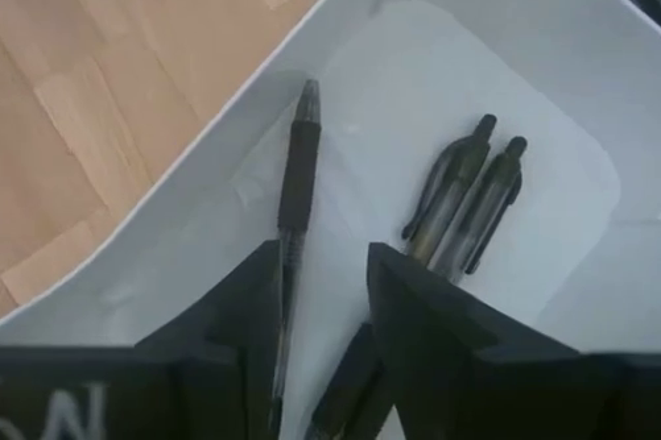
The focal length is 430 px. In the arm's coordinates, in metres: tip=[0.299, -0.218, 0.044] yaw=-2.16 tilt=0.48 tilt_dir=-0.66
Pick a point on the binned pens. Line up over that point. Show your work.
Binned pens: pixel (463, 191)
Spot straight below the gripper: (309, 267)
Error right in the picture ≈ 0.056 m
Error up in the picture ≈ 0.028 m
Picture right, in the arm's axes = (cos(yaw), sin(yaw)) = (cos(-2.16), sin(-2.16)) = (-0.556, -0.831)
Picture up, in the arm's axes = (-sin(yaw), cos(yaw)) = (0.831, -0.556)
Move = error right * picture right + error up * picture up = 0.056 * (-0.556, -0.831) + 0.028 * (0.831, -0.556) = (-0.008, -0.062) m
New position = tip + move = (0.299, -0.218) + (-0.008, -0.062) = (0.291, -0.280) m
Length of the move = sqrt((-0.008)^2 + (-0.062)^2) = 0.063 m
Already lined up (within 0.02 m)? 0.063 >= 0.02, so no
